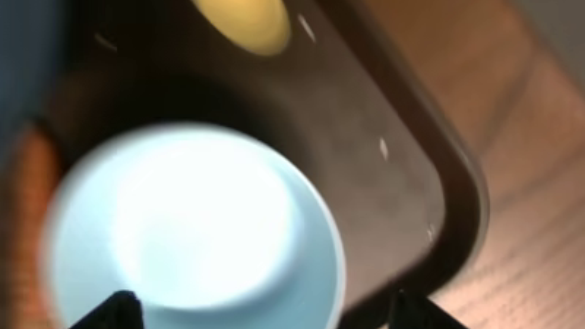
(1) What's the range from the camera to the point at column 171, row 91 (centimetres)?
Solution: 22.0 cm
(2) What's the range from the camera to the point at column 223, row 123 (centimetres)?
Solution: 22.3 cm
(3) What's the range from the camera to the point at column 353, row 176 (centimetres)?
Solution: 22.8 cm
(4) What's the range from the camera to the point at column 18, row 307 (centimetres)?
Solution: 23.5 cm
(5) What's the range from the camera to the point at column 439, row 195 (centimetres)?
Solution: 23.0 cm
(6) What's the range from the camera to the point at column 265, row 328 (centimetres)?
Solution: 22.4 cm
